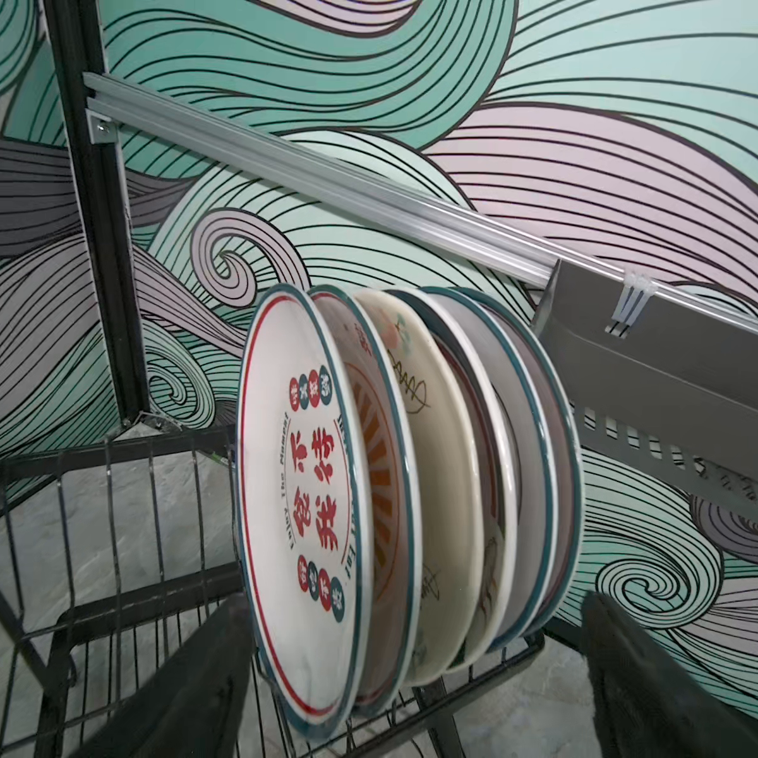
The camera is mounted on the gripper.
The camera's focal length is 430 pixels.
To line up with the dish rack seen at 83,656, the gripper must shift left.
Measured at the fingertips, my distance to the plate seen at 386,448 is 7.3 cm.
Only counting the approach direction, the dish rack is forward of the fingertip plane by 16.9 cm.
